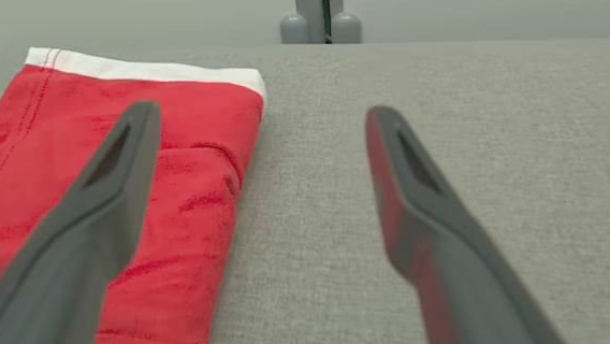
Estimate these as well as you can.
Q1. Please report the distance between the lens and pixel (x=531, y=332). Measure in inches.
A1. 2.7 inches.

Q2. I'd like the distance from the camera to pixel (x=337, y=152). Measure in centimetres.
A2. 30.4 centimetres.

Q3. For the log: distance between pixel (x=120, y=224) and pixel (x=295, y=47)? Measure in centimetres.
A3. 34.8 centimetres.

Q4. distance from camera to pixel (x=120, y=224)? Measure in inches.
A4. 3.2 inches.

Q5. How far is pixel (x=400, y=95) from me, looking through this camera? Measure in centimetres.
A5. 34.5 centimetres.

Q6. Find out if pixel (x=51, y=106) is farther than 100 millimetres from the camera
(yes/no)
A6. Yes.

